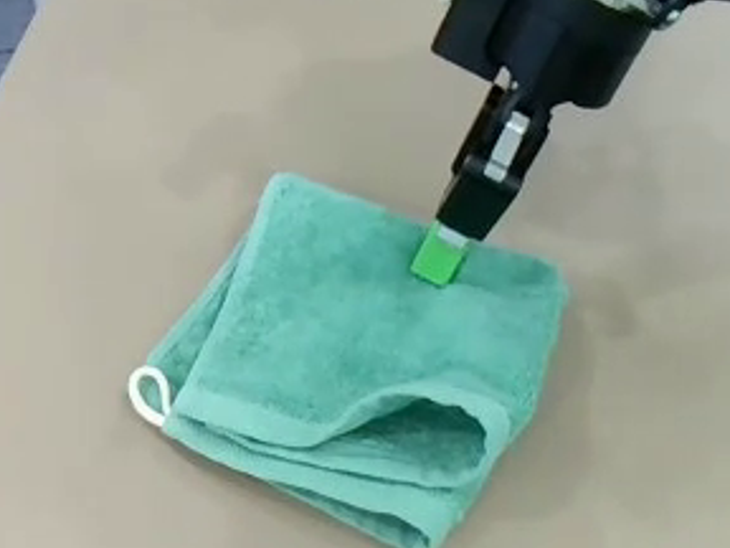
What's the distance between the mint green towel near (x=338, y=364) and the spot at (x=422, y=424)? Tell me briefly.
Close to 5.5 cm.
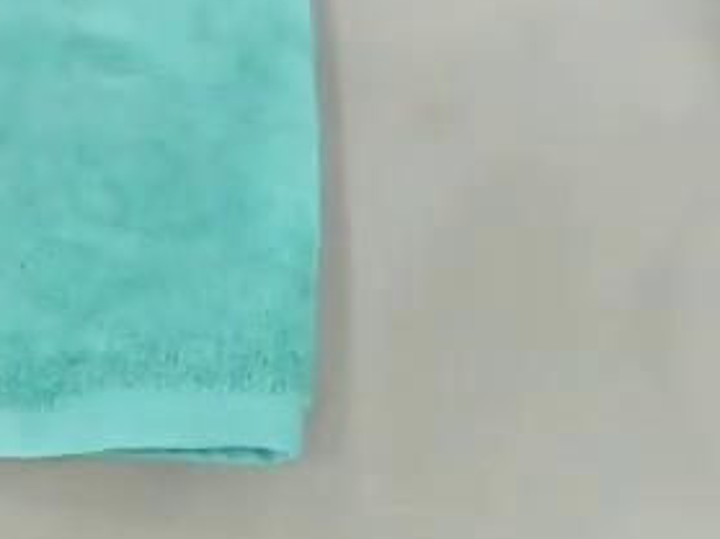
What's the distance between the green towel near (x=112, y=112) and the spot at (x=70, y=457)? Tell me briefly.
Close to 14.6 cm.
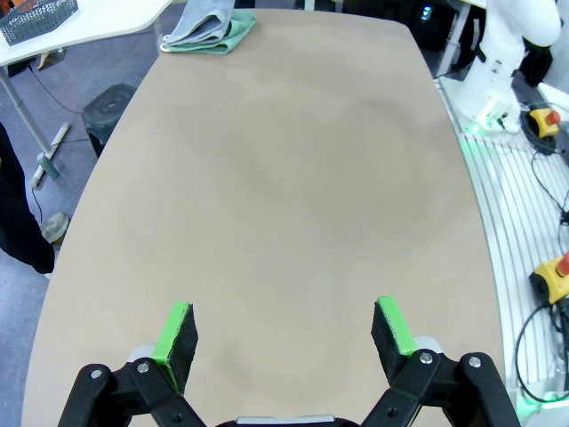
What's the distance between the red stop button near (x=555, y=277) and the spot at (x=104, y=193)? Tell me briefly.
Close to 78.5 cm.
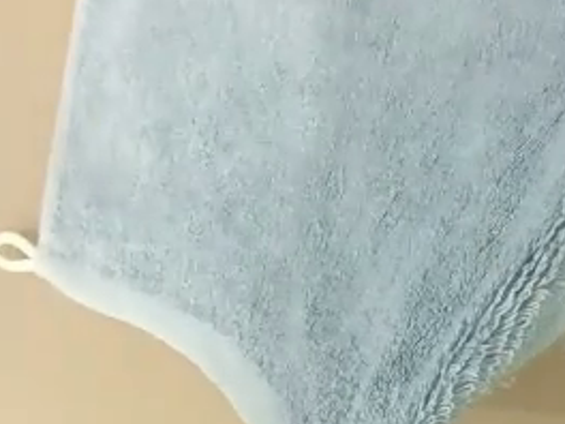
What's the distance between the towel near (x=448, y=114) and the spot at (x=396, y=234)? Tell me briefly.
Close to 4.7 cm.
